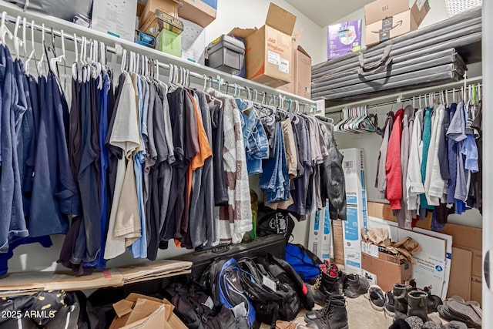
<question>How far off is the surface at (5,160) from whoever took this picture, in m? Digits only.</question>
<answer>1.0</answer>
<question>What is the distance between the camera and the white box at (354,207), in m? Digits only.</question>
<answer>2.5</answer>
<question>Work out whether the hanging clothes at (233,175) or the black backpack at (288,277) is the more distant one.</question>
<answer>black backpack</answer>
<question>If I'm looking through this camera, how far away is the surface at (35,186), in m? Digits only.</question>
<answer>1.1</answer>
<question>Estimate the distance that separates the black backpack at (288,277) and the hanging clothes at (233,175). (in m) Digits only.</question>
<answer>0.9</answer>
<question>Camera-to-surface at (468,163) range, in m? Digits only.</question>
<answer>1.6</answer>
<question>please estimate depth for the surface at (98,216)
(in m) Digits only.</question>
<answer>1.2</answer>
